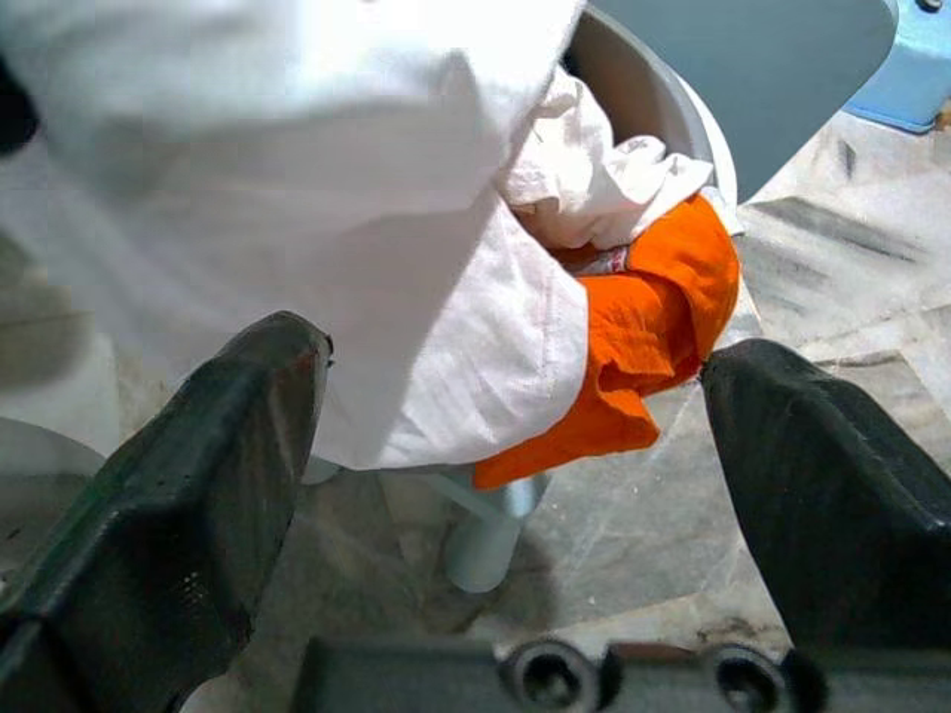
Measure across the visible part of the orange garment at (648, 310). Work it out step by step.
True size ≈ 15.2 cm
Edges: (562, 462), (708, 205)
Size in pixels = √((708 − 562)² + (462 − 205)²) = 296 px
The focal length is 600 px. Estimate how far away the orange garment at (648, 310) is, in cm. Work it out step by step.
Distance = focal length × true size ÷ size in pixels = 600 × 15.2 ÷ 296 = 30.8 cm
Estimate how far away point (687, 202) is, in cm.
31.2
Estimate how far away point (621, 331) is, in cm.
27.5
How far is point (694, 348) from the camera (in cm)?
31.1
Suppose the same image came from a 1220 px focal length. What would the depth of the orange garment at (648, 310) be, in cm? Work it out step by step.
Distance = focal length × true size ÷ size in pixels = 1220 × 15.2 ÷ 296 = 62.6 cm
